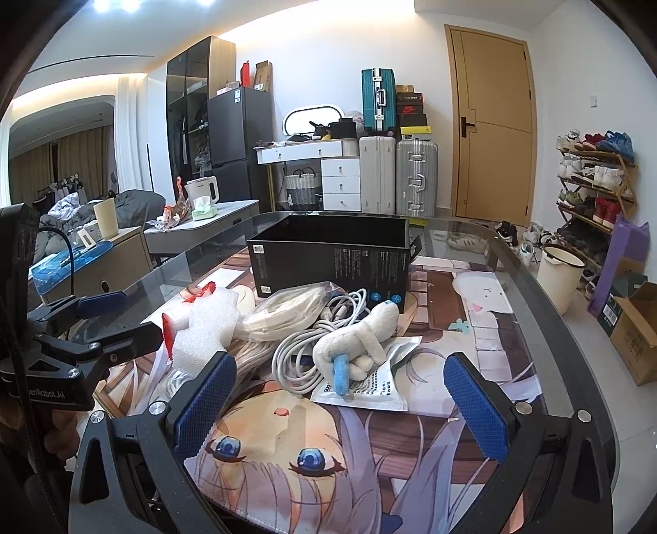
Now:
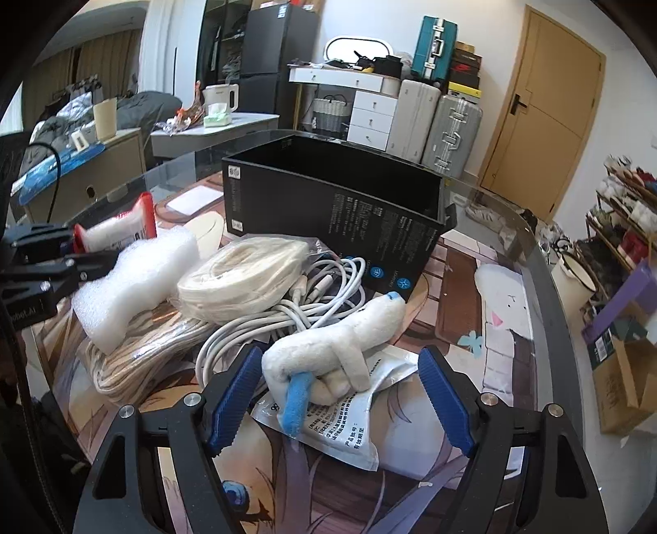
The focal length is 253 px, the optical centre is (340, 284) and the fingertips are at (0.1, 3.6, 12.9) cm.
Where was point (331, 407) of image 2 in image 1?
[365, 380]
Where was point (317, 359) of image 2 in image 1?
[349, 343]
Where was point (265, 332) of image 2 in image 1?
[312, 340]
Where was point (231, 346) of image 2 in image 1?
[291, 351]
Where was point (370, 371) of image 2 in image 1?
[386, 352]
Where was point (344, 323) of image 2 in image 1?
[360, 322]
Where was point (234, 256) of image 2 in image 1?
[277, 301]
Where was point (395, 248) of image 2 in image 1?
[383, 275]
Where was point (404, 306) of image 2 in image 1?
[398, 306]
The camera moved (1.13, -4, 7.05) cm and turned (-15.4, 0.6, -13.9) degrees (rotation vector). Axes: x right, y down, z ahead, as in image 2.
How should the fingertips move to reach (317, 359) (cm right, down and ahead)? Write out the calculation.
Match in image 1: (349, 343)
Lens distortion: small
Corrected for the turn = (349, 343) rotated by (15.4, -0.6, 13.9) degrees = (340, 275)
Parallax in y = 275 - 359 = -84 px
Pixels from centre = 275 - 284 = -9 px
Depth = (focal length * move down - pixels from centre * move ahead) / parallax = (253 * (-4) - (-9) * 7.05) / (-84) = (-1012 - (-63.45)) / (-84) = -948.55 / (-84) = 11.3 cm
Right of the camera ~ -1.1 cm
Down from the camera ~ 3.5 cm
Offset = (right, down, depth) - fingertips = (-1.1, 3.5, 11.3) - (0.1, 3.6, 12.9) = (-1.2, -0.1, -1.6) cm
Is that point where the fingertips would close? yes
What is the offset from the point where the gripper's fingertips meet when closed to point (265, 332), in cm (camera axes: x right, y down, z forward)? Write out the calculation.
Match in image 1: (312, 340)
Lens distortion: small
Corrected for the turn = (312, 340) rotated by (15.4, -0.6, 13.9) degrees = (306, 263)
Parallax in y = 263 - 332 = -69 px
Pixels from centre = 263 - 284 = -21 px
Depth = (focal length * move down - pixels from centre * move ahead) / parallax = (253 * (-4) - (-21) * 7.05) / (-69) = (-1012 - (-148.05)) / (-69) = -863.95 / (-69) = 12.5 cm
Right of the camera ~ -3.9 cm
Down from the camera ~ 2.4 cm
Offset = (right, down, depth) - fingertips = (-3.9, 2.4, 12.5) - (0.1, 3.6, 12.9) = (-4.0, -1.2, -0.4) cm
Is that point where the fingertips would close? maybe
